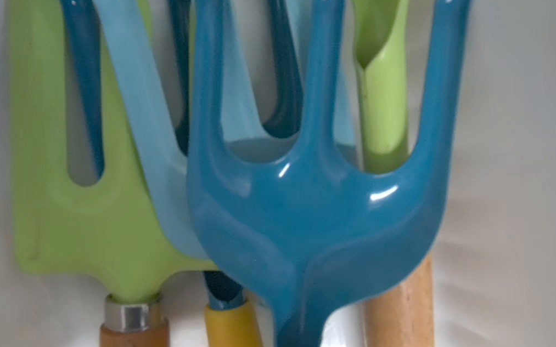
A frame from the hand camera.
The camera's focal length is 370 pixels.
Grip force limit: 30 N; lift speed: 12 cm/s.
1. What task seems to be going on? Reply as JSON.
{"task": "possibly picking up or sorting garden hand tools"}
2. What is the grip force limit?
30 N
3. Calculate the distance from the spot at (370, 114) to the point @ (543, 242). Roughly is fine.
approximately 56 mm
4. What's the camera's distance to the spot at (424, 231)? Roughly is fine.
approximately 93 mm
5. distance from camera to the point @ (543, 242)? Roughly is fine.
approximately 103 mm
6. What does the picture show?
Several blue, light blue and green garden hand tools, some with wooden handles, lie piled together on a pale surface.
